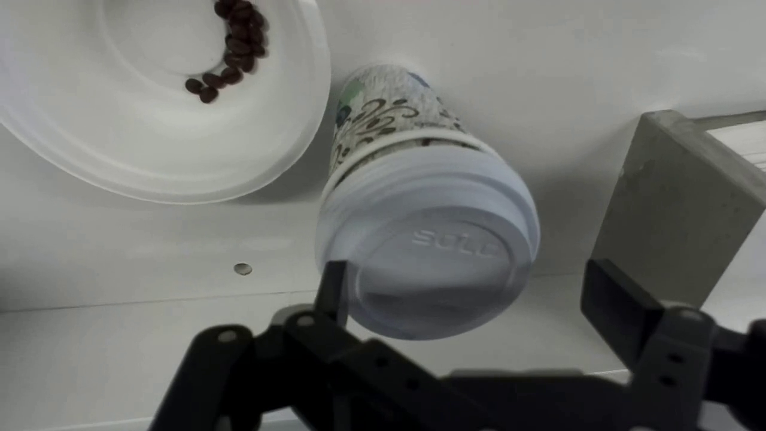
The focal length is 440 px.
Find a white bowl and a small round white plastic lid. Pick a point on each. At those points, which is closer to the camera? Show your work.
White bowl: pixel (99, 57), depth: about 23.1 cm
Small round white plastic lid: pixel (429, 223), depth: about 14.5 cm
Comparison: 14.5 < 23.1
Answer: small round white plastic lid
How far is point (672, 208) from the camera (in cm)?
28.5
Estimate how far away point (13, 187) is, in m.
0.28
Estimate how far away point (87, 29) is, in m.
0.22
